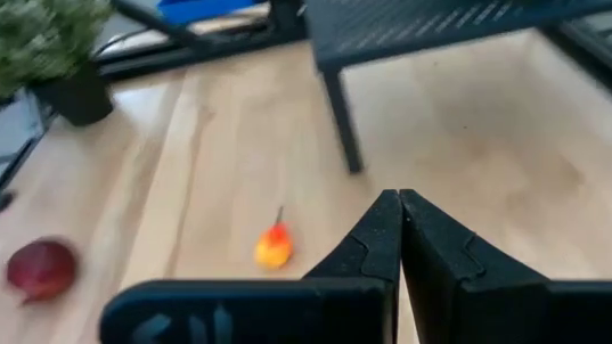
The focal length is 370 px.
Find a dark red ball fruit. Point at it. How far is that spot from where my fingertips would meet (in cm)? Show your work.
Where the fingertips would meet: at (396, 202), depth ≈ 10.9 cm
Dark red ball fruit: at (41, 268), depth ≈ 29.8 cm
Forward = object depth - fingertip depth = 29.8 - 10.9 = 18.9 cm
Right of the fingertips ≈ -27.3 cm
Down from the fingertips ≈ 8.7 cm
Straight-line distance = √(forward² + right² + down²) = √(18.9² + (-27.3)² + 8.7²) = 34.3 cm
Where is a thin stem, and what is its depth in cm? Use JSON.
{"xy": [279, 214], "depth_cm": 34.8}
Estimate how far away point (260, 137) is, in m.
0.434
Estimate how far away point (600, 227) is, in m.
0.295
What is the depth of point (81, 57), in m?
0.440
